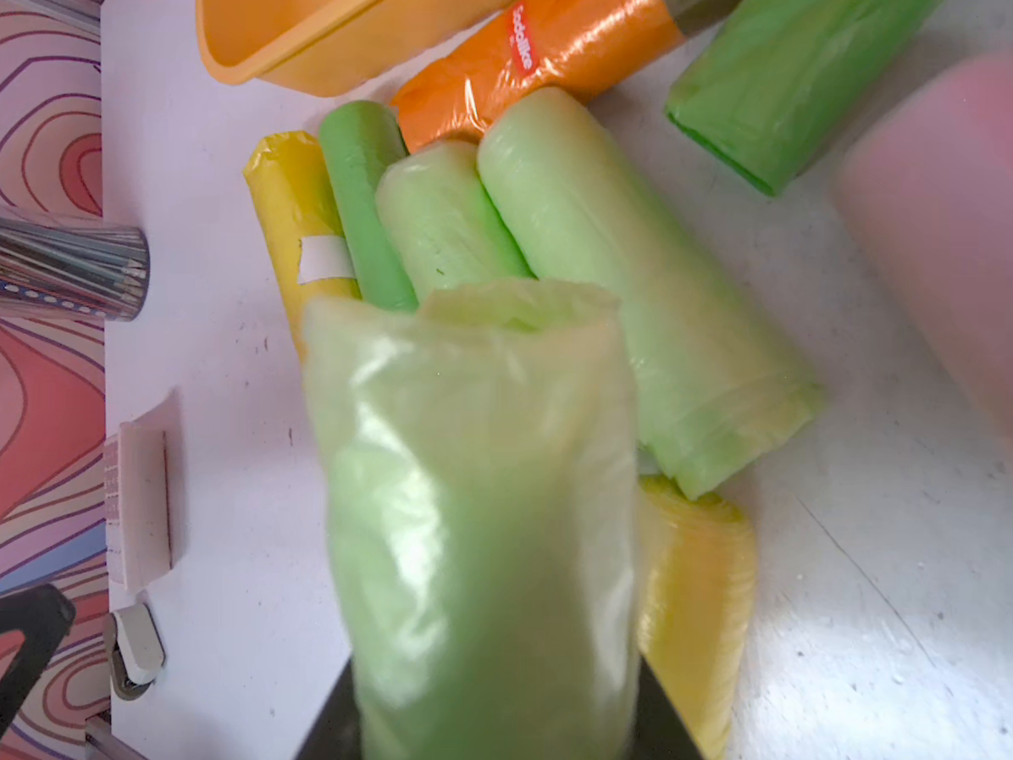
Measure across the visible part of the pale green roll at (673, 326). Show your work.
True size ≈ 13.4 cm
Opposite edges: (520, 101), (760, 454)
Apparent size = sqrt((760 - 520)^2 + (454 - 101)^2) = 427 px
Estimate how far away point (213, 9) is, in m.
0.32
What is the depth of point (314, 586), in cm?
34.8
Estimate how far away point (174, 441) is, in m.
0.47
